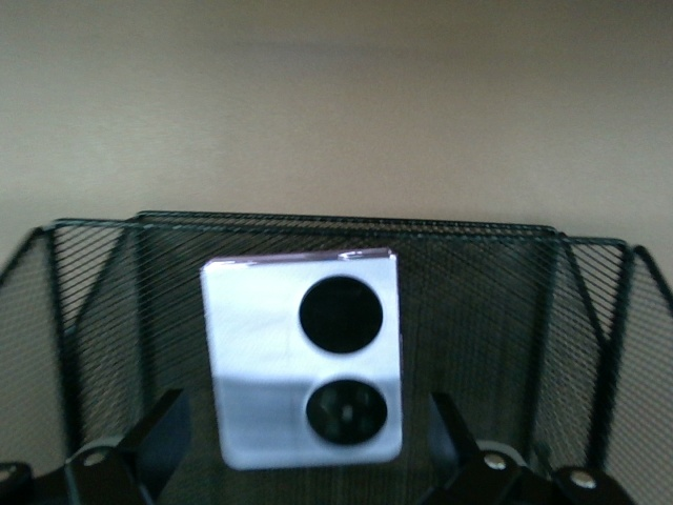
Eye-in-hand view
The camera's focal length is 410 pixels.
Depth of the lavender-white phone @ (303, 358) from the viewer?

roughly 0.157 meters

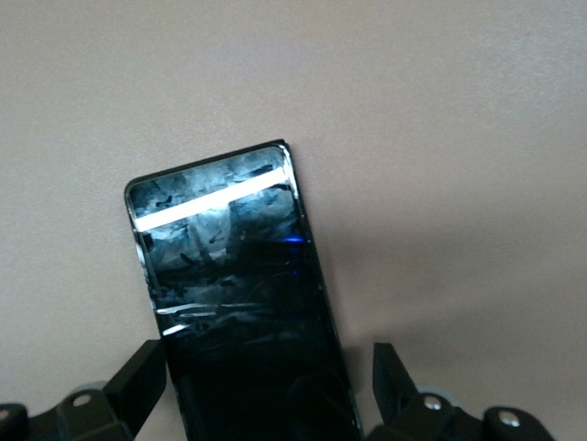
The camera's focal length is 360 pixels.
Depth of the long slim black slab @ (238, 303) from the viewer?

roughly 0.147 meters

